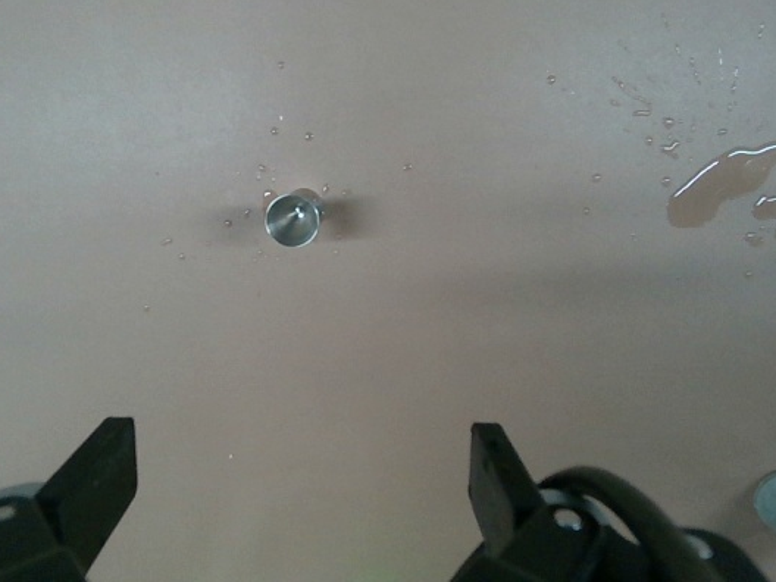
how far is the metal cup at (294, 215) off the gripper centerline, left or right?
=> Should be 31 mm left.
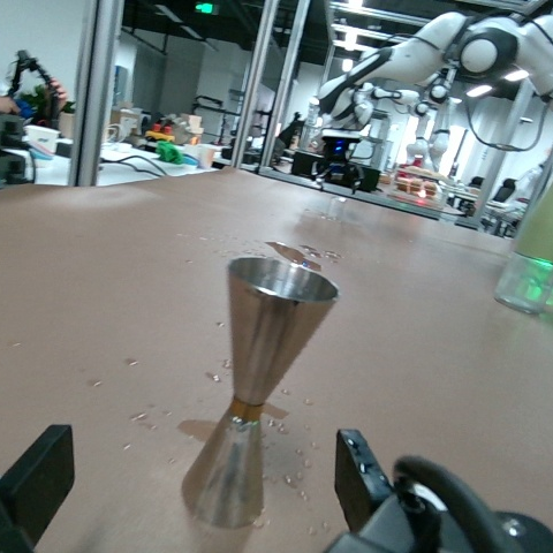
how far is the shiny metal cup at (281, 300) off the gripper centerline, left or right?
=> Should be 30 mm right.
